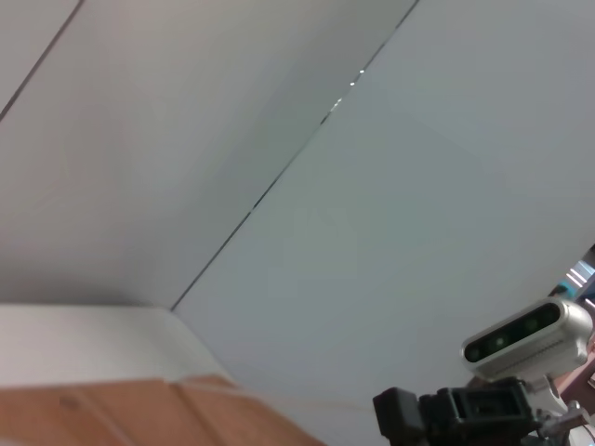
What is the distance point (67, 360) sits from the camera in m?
0.63

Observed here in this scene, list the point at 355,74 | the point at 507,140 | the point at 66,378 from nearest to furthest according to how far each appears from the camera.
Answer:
the point at 66,378 → the point at 507,140 → the point at 355,74

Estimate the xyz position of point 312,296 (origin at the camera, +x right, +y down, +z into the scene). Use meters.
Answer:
(0.031, 0.103, 0.813)

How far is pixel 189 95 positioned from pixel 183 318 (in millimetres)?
383

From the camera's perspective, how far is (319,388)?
79.0cm

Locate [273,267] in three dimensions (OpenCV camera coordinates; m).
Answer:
(-0.026, 0.063, 0.846)

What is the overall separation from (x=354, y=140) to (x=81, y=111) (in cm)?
38.3

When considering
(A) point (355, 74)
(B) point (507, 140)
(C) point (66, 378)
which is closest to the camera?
(C) point (66, 378)

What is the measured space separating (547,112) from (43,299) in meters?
0.68

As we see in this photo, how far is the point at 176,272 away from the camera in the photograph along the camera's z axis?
2.827 feet

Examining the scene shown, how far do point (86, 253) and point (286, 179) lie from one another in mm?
304

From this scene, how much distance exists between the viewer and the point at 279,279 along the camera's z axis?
84.0 cm

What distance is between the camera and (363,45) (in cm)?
81.6

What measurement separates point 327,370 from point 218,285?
0.22 metres

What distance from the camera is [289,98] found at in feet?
2.58

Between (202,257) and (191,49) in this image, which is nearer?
(191,49)

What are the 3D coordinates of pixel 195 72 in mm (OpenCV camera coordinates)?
(-110, -178, 657)

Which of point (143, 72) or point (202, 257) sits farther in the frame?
point (202, 257)

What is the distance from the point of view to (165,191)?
2.435ft

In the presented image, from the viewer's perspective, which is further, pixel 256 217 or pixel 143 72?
pixel 256 217

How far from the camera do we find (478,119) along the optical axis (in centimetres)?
74.8

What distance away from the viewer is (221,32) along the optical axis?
64.7cm

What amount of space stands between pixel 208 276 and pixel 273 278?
11.5 cm
